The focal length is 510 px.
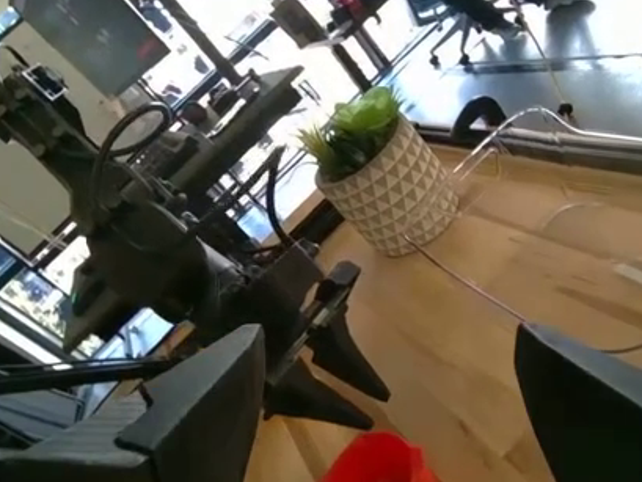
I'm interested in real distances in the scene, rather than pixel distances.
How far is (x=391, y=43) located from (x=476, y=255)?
3275mm

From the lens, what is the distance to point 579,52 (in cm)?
247.2

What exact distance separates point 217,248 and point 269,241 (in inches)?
8.98

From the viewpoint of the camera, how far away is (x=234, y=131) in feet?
3.644

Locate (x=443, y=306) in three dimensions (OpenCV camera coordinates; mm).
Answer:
(123, 66, 502)

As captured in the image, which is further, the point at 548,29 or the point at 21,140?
the point at 548,29

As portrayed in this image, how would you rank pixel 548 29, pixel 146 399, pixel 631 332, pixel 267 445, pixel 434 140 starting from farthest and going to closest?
pixel 548 29 > pixel 434 140 > pixel 267 445 > pixel 631 332 > pixel 146 399

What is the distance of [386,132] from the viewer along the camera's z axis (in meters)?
0.555

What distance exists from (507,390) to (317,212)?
48.2 cm

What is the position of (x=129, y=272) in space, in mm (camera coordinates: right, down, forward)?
(-117, 19, 317)

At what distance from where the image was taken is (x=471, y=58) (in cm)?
329.8

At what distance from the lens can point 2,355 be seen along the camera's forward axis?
11.047 feet

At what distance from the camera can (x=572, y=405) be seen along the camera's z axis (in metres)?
0.081

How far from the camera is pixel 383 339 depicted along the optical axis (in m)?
0.527

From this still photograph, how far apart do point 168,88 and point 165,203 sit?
2930mm

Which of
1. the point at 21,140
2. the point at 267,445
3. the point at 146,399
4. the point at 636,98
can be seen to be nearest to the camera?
the point at 146,399

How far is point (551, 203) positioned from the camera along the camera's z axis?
19.85 inches

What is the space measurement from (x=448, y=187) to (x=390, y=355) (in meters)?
0.216

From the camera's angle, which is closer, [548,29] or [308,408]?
[308,408]

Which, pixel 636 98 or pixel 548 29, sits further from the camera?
pixel 548 29

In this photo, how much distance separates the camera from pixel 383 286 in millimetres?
596

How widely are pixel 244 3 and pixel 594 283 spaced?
335.9 centimetres

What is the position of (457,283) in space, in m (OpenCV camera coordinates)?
(0.140, 0.043, 0.512)
